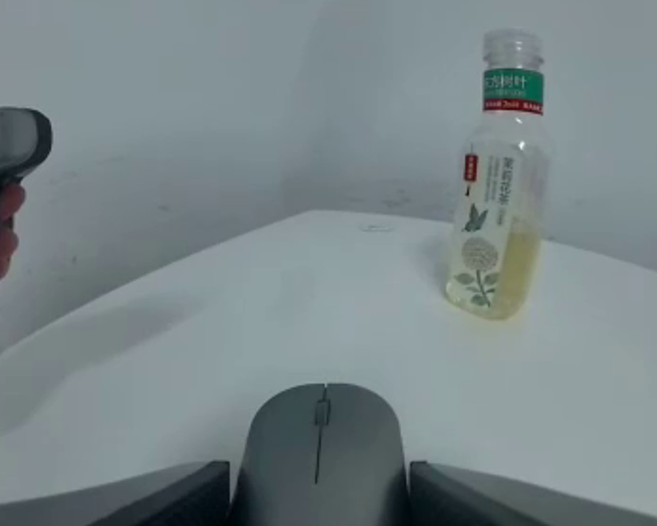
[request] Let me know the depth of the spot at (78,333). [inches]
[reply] 9.5 in
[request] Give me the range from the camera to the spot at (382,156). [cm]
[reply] 68.7 cm
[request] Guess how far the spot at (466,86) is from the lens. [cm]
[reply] 51.9 cm
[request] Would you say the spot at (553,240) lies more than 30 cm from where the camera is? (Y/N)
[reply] Y
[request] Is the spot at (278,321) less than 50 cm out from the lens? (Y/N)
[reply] Y
